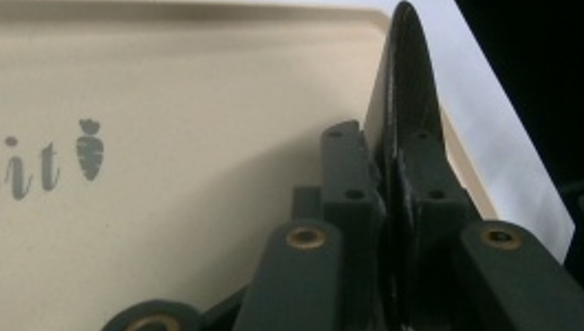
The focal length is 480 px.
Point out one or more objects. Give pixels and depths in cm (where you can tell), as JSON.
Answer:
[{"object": "beige tray", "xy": [82, 254], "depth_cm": 14.2}, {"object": "small carrot", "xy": [89, 146], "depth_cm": 15.3}, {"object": "thin plate", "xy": [408, 89]}]

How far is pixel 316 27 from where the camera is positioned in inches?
10.86

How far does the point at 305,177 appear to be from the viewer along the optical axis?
224 millimetres

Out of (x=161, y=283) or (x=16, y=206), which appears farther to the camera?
(x=161, y=283)

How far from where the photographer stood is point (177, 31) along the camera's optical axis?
196 millimetres

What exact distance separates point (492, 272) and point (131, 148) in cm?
13.1

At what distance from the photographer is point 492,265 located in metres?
0.063

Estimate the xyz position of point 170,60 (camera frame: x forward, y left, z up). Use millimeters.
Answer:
(188, 47, 41)

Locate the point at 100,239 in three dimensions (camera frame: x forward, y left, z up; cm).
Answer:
(14.7, 5.6, -2.2)

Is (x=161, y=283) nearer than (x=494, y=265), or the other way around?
(x=494, y=265)

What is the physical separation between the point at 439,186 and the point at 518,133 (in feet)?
1.567

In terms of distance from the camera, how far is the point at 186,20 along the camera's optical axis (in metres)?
0.199

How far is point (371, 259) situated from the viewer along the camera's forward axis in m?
0.082

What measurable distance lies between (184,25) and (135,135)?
5.8 cm

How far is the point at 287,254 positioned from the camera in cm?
7.0

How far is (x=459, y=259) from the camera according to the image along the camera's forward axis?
69mm

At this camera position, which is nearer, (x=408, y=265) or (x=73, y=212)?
(x=408, y=265)

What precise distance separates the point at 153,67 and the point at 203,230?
0.064m
